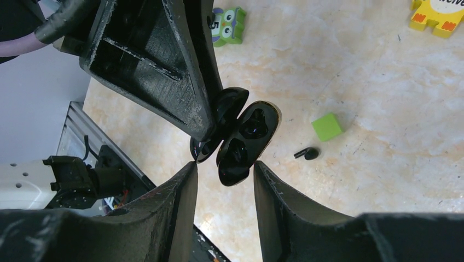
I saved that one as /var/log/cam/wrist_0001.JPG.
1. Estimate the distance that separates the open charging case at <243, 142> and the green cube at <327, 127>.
0.154 meters
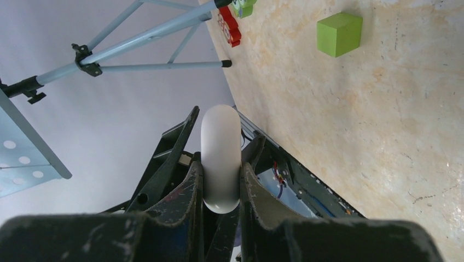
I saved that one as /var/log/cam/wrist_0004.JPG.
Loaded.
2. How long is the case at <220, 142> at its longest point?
0.064 meters
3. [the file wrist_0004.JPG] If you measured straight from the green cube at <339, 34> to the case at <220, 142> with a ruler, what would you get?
0.134 meters
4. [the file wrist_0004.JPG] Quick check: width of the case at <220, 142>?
0.023 meters
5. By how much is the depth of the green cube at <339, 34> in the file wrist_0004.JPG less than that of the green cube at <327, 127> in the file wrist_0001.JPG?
0.076 meters
